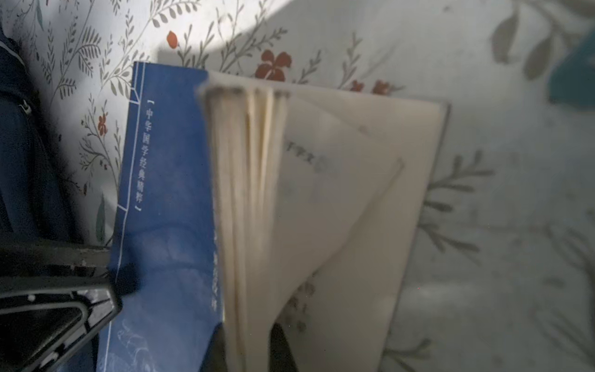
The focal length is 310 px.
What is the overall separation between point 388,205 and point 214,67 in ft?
0.273

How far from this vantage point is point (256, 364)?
0.250 feet

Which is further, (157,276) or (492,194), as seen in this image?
(157,276)

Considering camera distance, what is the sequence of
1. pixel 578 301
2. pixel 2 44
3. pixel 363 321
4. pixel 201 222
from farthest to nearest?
1. pixel 2 44
2. pixel 201 222
3. pixel 363 321
4. pixel 578 301

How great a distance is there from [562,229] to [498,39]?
0.127ft

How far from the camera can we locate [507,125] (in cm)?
7.4

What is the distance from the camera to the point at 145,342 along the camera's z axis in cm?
13.9

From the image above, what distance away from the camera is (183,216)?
0.123 meters

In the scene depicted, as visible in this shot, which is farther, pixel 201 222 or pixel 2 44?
pixel 2 44

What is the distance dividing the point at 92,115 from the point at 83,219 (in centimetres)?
7.1

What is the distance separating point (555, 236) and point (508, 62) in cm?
3.4

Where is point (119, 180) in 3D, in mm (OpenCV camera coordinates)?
(-87, -2, 143)

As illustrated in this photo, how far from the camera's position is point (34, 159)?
0.676ft

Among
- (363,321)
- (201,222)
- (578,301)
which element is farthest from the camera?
(201,222)

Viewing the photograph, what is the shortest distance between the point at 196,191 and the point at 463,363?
3.64 inches

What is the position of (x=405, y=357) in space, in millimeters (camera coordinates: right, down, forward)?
(27, 41, 90)

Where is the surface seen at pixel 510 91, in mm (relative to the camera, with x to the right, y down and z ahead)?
(44, -19, 73)

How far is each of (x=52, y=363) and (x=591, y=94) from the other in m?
0.187

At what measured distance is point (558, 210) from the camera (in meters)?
0.071

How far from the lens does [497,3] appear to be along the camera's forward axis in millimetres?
73

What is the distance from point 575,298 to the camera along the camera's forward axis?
0.234ft

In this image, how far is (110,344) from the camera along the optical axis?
0.154 meters

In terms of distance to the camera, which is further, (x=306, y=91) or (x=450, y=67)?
(x=306, y=91)
